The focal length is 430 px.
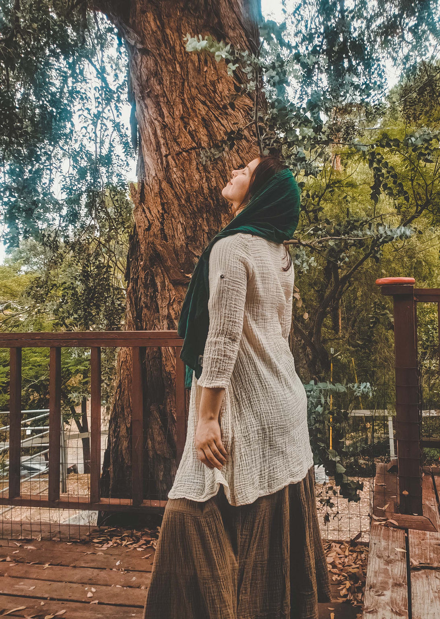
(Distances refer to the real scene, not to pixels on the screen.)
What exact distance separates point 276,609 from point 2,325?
7.68 metres

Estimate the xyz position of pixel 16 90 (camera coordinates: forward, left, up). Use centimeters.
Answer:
(488, 231, 249)

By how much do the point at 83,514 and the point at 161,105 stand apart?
505 centimetres

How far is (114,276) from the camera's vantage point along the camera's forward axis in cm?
522

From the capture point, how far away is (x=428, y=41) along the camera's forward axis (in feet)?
16.7

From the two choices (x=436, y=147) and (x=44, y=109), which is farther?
(x=44, y=109)

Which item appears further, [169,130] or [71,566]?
[169,130]

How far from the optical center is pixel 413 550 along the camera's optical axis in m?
1.81

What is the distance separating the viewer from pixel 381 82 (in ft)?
16.6

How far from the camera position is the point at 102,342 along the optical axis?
2496 mm

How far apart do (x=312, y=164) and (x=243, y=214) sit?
1.29 meters

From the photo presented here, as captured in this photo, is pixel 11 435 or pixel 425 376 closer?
pixel 11 435

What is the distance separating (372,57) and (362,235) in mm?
3555

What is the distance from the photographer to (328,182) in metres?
7.64

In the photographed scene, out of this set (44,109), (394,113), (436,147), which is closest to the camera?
(436,147)

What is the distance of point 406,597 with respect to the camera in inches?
59.8

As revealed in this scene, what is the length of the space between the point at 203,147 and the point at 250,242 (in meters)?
1.91

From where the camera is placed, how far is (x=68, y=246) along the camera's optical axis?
5.19m

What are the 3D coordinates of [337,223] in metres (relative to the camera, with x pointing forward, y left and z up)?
(2.63, -0.72, 0.53)

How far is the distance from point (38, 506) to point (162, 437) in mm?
840

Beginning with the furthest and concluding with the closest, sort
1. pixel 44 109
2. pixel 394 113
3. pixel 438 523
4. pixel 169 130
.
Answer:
pixel 394 113 → pixel 44 109 → pixel 169 130 → pixel 438 523

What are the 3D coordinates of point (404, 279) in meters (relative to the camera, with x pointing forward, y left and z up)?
(2.16, -0.93, 0.15)

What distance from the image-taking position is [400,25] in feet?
16.5
